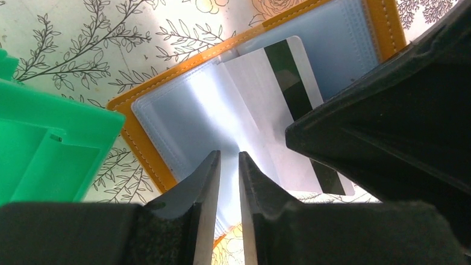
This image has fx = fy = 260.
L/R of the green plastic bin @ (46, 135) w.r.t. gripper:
Left.
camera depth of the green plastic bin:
0.089 meters.
